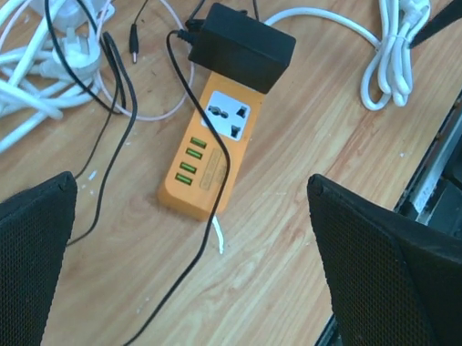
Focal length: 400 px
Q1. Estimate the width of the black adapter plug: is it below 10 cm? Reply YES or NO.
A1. YES

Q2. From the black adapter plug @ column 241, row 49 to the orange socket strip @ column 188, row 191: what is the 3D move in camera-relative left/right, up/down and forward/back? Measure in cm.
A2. left: 4.0; down: 10.4; back: 0.9

